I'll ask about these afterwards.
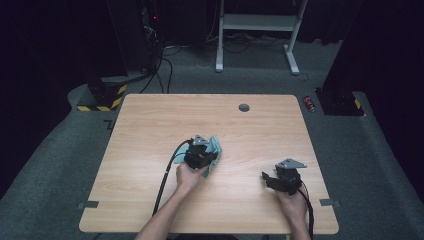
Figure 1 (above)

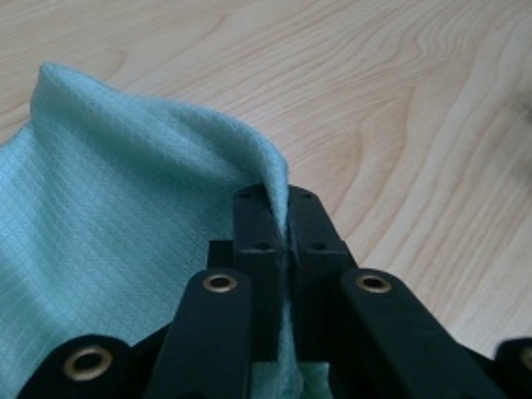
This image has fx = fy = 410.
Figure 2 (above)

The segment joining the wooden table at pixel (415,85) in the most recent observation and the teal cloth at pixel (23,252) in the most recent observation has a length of 214 millimetres.
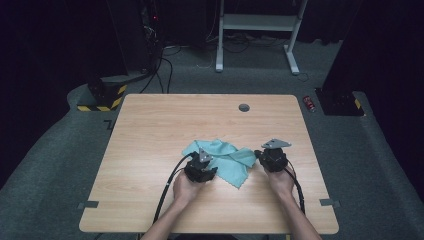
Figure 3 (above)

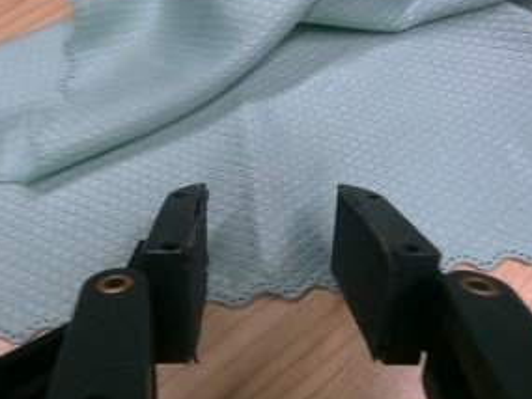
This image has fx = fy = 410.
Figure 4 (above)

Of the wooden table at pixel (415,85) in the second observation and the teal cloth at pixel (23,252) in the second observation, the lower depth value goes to the teal cloth.
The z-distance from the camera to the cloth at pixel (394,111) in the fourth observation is 137 millimetres.
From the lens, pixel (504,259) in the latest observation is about 117 millimetres away.
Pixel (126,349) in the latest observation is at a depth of 52 millimetres.
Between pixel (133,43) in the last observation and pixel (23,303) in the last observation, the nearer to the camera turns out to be pixel (23,303) in the last observation.
